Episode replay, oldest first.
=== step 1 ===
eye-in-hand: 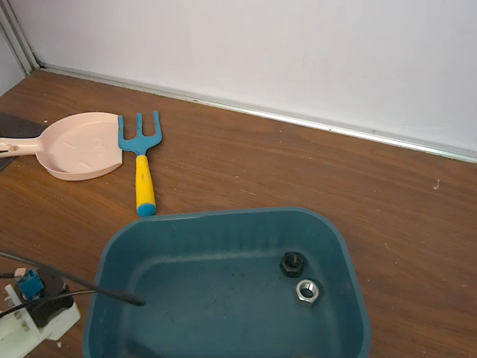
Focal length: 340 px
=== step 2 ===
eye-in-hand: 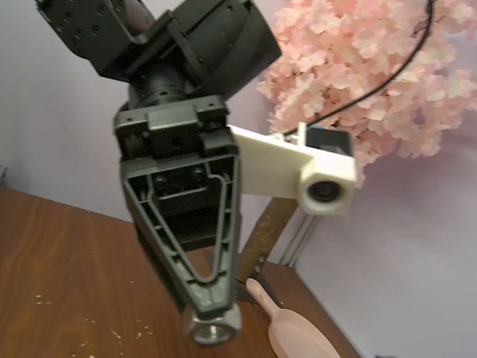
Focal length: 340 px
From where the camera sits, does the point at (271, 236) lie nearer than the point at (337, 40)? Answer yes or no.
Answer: No
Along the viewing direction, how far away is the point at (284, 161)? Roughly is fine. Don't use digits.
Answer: Twenty-three centimetres
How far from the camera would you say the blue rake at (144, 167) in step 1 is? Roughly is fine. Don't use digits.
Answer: Fifty centimetres
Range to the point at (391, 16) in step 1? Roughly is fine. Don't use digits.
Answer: Forty-five centimetres
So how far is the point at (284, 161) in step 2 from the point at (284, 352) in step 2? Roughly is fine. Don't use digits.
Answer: Forty-four centimetres
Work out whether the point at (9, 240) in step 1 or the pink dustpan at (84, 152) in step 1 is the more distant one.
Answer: The pink dustpan at (84, 152) in step 1
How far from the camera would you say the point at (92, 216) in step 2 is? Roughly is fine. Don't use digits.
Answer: Seventy centimetres
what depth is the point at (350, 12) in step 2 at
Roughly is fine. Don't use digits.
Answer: Fifty-one centimetres
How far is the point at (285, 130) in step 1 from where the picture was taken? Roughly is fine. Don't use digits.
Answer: Fifty-eight centimetres
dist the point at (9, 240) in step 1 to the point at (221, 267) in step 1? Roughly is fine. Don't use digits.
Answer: Thirty-one centimetres
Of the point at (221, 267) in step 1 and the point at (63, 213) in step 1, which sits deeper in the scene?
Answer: The point at (63, 213) in step 1
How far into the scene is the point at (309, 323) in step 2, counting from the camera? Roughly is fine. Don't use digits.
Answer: Sixty-six centimetres
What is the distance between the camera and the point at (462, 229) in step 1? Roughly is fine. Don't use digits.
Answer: Forty-four centimetres
